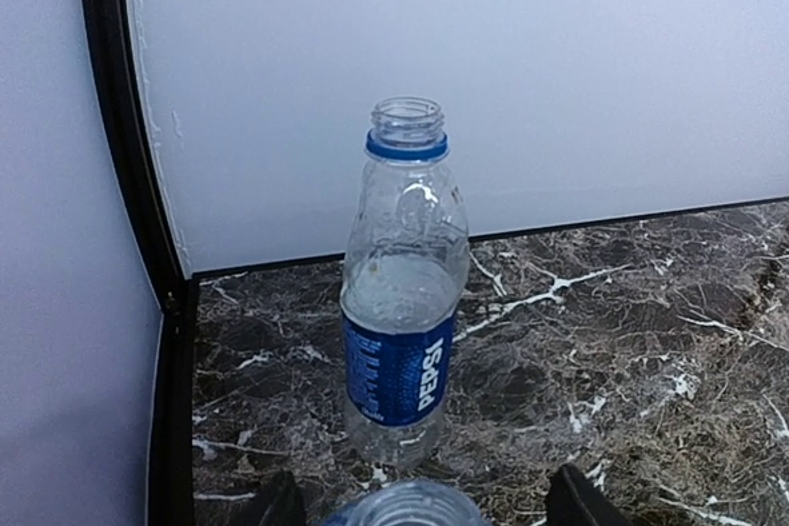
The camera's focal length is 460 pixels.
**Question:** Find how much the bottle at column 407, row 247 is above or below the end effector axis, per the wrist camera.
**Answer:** up 1.4 cm

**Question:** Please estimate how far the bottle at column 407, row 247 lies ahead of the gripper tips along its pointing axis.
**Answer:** approximately 10.2 cm

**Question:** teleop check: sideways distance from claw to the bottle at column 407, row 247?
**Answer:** left 0.6 cm

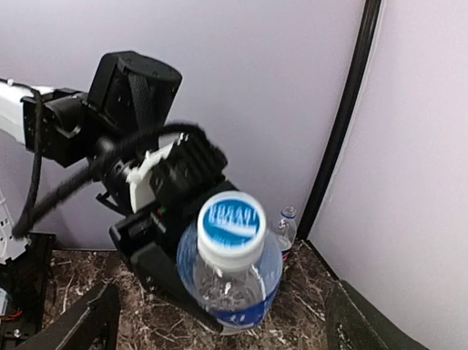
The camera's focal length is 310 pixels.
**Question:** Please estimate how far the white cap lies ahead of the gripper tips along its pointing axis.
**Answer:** approximately 4.2 cm

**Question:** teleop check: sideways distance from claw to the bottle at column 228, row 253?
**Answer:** right 0.2 cm

